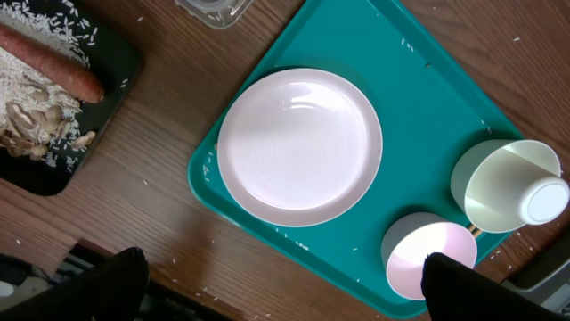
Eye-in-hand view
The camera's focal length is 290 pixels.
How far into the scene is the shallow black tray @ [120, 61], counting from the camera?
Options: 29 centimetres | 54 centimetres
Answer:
29 centimetres
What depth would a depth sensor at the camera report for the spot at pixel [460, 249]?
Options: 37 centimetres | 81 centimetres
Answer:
37 centimetres
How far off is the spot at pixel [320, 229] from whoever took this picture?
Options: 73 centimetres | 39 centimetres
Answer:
39 centimetres
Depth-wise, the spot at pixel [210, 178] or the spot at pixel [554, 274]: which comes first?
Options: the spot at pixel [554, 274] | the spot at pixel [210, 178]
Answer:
the spot at pixel [210, 178]
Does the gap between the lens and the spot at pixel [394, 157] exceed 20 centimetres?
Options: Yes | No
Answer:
Yes
